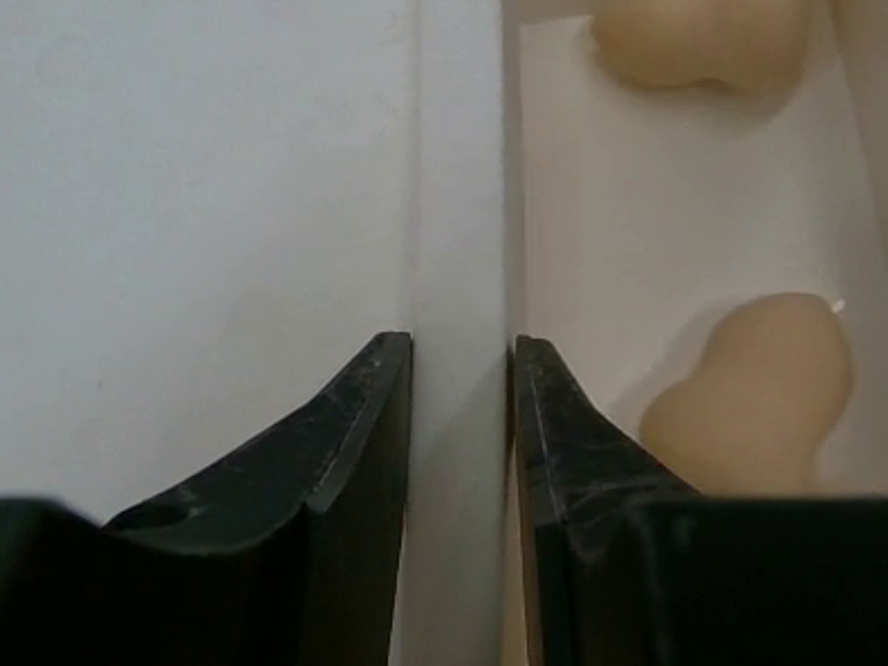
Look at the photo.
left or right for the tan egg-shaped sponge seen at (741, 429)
Right
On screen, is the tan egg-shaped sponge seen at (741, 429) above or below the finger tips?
Below
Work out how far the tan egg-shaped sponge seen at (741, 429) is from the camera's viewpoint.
19.1 centimetres
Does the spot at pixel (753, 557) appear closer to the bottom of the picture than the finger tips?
Yes
